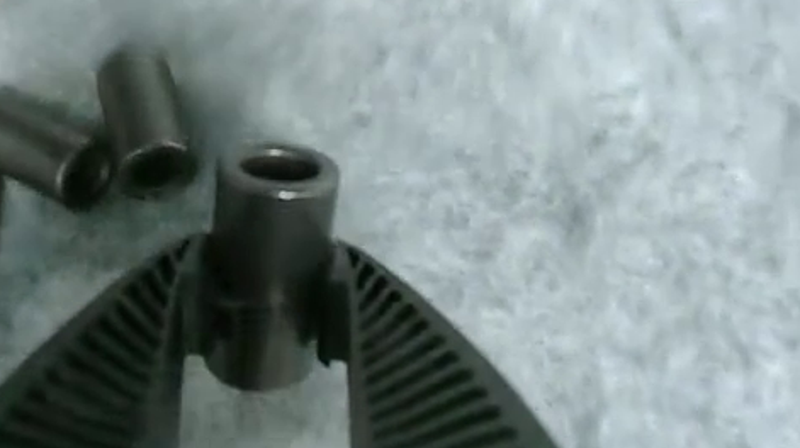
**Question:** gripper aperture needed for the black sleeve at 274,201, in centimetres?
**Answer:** 2.1 centimetres.

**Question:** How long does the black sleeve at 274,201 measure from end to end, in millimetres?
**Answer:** 40 millimetres.

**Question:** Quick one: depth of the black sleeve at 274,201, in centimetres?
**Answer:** 11.2 centimetres.

